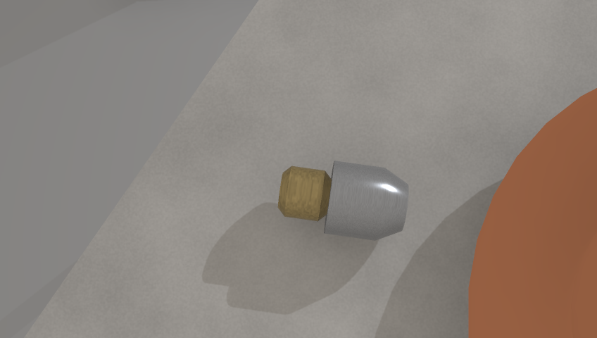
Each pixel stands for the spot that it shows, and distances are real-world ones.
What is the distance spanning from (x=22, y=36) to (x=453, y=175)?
40.5 cm

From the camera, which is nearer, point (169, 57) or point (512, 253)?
point (512, 253)

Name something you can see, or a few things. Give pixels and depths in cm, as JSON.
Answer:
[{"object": "plug", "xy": [346, 199], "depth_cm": 20.4}]

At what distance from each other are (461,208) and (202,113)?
8.3 centimetres

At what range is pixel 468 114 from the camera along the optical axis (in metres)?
0.230

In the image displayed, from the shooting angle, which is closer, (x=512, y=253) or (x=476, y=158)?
(x=512, y=253)

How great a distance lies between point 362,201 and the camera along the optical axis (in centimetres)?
20.4

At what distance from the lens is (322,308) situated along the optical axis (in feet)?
0.717

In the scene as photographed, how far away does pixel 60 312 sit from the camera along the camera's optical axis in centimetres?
21.8

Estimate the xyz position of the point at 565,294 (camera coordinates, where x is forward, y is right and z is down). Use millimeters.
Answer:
(215, 76, 36)

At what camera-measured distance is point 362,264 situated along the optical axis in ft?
0.726

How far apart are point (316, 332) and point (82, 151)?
1.132 feet

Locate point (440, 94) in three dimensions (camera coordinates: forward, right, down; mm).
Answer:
(231, 44, -23)

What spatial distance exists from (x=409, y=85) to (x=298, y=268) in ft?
0.216

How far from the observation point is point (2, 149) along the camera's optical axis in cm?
52.0

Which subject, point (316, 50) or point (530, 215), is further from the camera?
point (316, 50)

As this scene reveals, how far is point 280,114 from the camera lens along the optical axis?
230mm

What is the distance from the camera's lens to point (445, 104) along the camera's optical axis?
0.231 m
